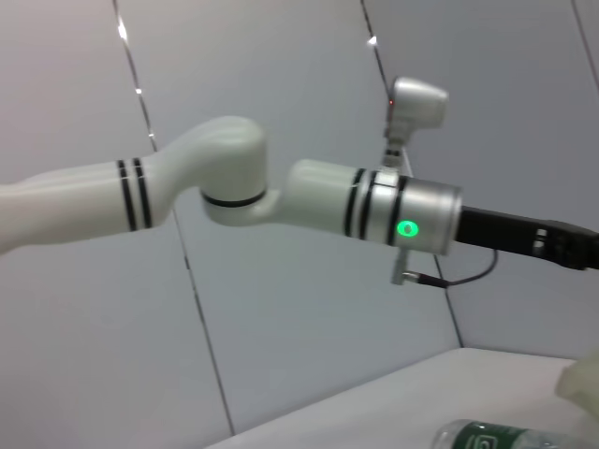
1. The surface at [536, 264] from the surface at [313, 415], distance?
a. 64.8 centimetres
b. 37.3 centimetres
b.
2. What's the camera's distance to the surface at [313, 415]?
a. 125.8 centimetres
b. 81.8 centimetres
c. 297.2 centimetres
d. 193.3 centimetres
b.
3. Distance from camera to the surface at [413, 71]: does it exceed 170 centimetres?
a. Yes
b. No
b.
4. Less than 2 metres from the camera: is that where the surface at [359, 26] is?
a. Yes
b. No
a.
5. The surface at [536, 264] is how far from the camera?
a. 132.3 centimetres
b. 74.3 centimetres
b.
